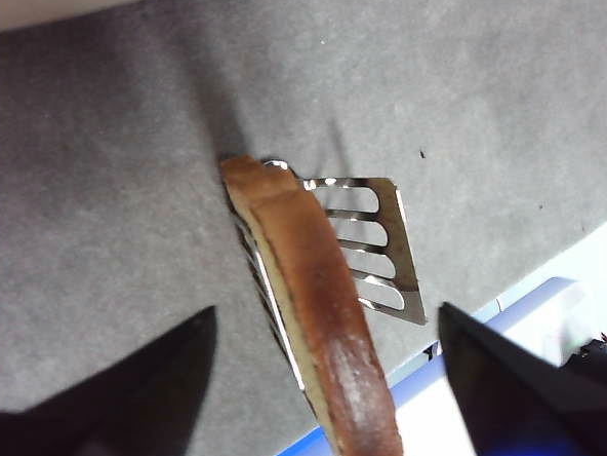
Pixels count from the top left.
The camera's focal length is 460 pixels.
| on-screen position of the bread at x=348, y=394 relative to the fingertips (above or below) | below |
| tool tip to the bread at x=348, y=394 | 1.5 cm |
